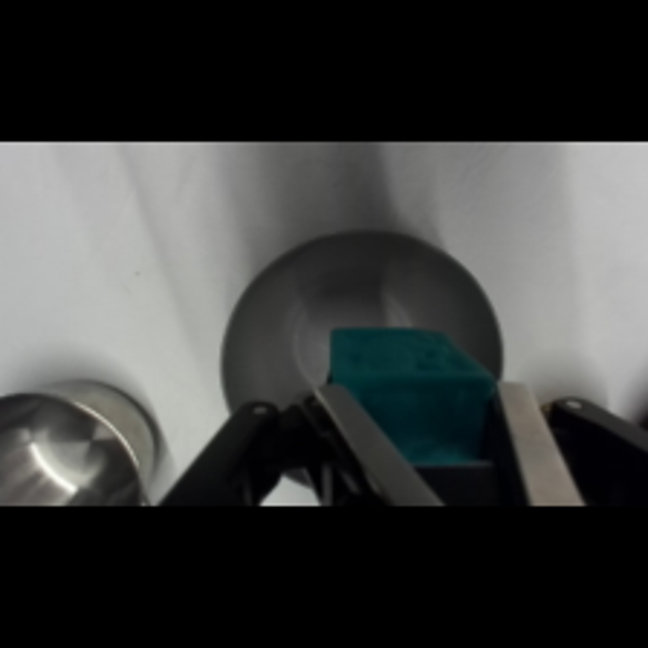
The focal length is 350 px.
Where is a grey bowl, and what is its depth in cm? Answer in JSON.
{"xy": [267, 325], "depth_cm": 24.9}
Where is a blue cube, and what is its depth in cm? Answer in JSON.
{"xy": [409, 394], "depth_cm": 11.5}
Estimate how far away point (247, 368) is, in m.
0.238
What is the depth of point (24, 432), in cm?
27.9
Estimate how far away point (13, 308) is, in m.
0.266
